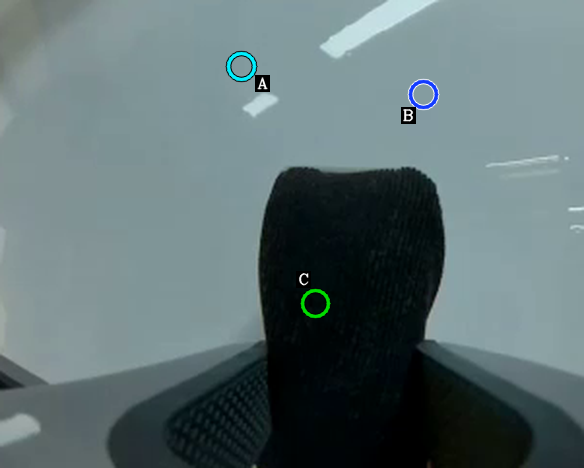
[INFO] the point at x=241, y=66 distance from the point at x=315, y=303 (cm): 17.3
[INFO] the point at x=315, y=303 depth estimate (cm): 10.0
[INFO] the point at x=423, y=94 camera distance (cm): 18.9
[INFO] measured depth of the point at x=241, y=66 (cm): 18.9
